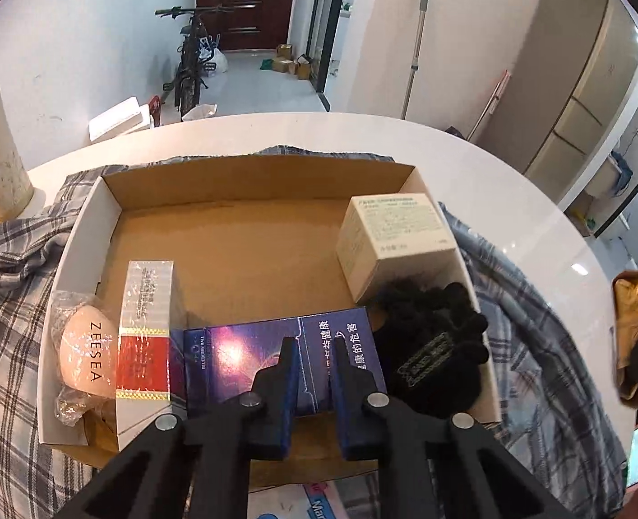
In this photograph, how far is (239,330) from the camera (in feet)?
0.387

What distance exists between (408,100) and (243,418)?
1485mm

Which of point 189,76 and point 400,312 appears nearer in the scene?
point 400,312

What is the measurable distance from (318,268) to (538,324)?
0.586 ft

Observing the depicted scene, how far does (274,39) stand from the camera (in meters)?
2.795

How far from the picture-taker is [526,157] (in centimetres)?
117.2

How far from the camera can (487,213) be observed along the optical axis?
0.914ft

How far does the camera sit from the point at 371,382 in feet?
0.274

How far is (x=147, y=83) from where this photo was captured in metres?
1.400

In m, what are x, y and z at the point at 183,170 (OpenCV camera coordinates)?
(-0.093, -0.062, 0.169)

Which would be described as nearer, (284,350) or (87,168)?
(284,350)

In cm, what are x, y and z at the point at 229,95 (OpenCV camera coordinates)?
(-73.0, -138.0, 194.3)

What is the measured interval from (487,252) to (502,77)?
1.734m

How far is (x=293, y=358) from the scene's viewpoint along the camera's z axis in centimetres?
9.9

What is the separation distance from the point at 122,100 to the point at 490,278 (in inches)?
71.24

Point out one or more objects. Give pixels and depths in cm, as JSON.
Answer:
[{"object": "cream box", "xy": [397, 236], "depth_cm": 13.8}, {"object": "black knitted glove", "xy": [435, 345], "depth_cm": 11.8}, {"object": "dark blue box", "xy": [241, 354], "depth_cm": 11.1}, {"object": "wrapped peach-coloured egg-shaped sponge", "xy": [88, 354], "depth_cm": 8.6}, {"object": "open cardboard tray", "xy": [241, 182], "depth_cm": 18.8}]

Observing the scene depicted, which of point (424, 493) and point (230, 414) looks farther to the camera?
point (230, 414)

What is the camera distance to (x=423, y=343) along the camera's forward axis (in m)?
0.121
